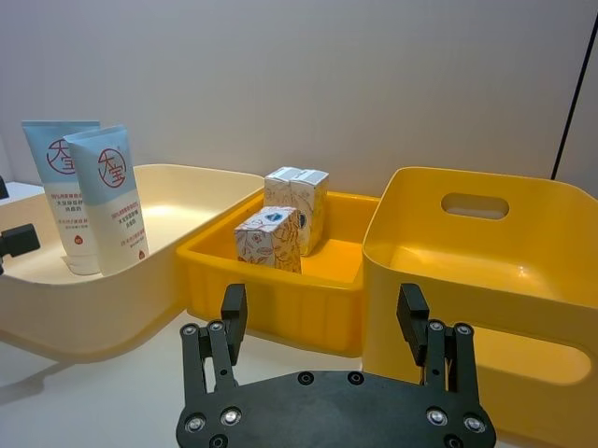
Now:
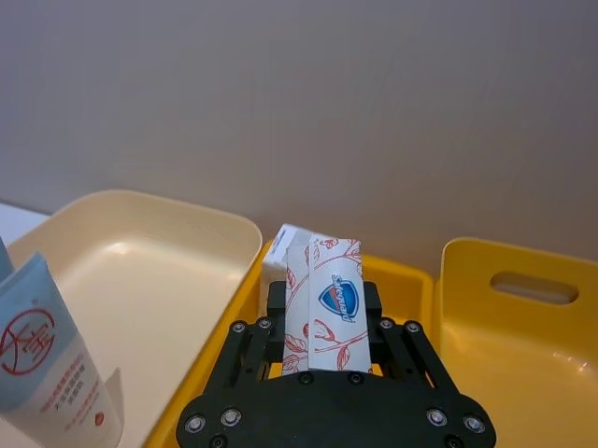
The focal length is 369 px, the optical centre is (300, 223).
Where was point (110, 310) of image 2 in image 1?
[149, 238]
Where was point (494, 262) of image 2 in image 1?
[440, 185]
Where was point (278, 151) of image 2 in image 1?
[280, 116]
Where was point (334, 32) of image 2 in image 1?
[313, 27]
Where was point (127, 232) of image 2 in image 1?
[166, 199]
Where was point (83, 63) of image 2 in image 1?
[153, 68]
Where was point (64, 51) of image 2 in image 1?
[141, 62]
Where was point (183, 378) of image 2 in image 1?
[202, 225]
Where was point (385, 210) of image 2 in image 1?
[356, 154]
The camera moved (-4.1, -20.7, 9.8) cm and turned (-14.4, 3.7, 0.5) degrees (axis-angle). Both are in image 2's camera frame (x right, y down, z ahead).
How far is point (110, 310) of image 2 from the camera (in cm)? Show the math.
In image 1: (149, 238)
Lens distortion: small
With the camera's turn undone = (149, 238) rotated by (14.4, -3.7, -0.5) degrees = (116, 145)
Parallax in y = 145 - 310 = -165 px
Pixels from centre = 145 - 223 = -78 px
Depth = (focal length * move down - pixels from centre * move ahead) / parallax = (369 * (-20.7) - (-78) * 9.8) / (-165) = (-7638.3 - (-764.4)) / (-165) = -6873.9 / (-165) = 41.7 cm
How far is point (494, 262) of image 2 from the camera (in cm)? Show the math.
In image 1: (440, 185)
Lens distortion: small
With the camera's turn undone = (440, 185) rotated by (14.4, -3.7, -0.5) degrees = (420, 87)
Parallax in y = 87 - 262 = -175 px
Pixels from centre = 87 - 223 = -136 px
Depth = (focal length * move down - pixels from centre * move ahead) / parallax = (369 * (-20.7) - (-136) * 9.8) / (-175) = (-7638.3 - (-1332.8)) / (-175) = -6305.5 / (-175) = 36.0 cm
